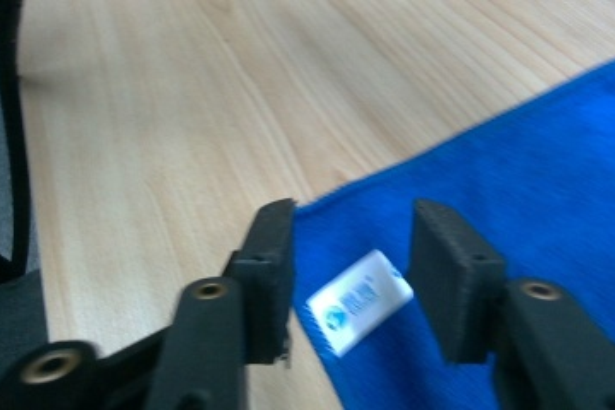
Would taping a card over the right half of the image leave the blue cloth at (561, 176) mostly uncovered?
no
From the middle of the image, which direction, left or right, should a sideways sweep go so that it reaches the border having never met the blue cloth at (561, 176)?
left
